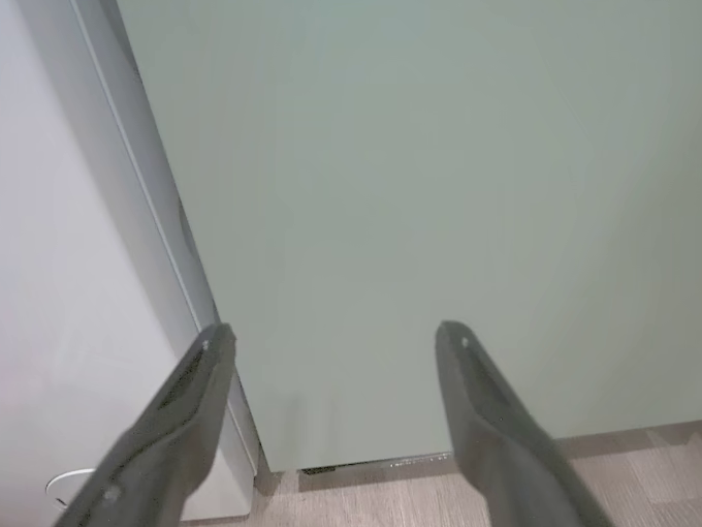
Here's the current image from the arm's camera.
distance camera point 51,417
I need it in centimeters.
Seen from the camera, point 51,417 lies at a depth of 36.6 centimetres.
Find the distance between point 390,225 and the camera. I need it in centimeters.
Point 390,225 appears at a camera distance of 30.6 centimetres.
How far is point 428,156 from where the picture was taken (centimeters)?
By my estimate, point 428,156 is 28.2 centimetres from the camera.
Give me the range from the camera to point 62,193. I need it in centimeters.
From where the picture was taken, point 62,193 is about 25.6 centimetres away.
Please tell me the depth of point 481,410 as seen from the camera. I need it in centimeters.
The range from the camera to point 481,410 is 8.3 centimetres.
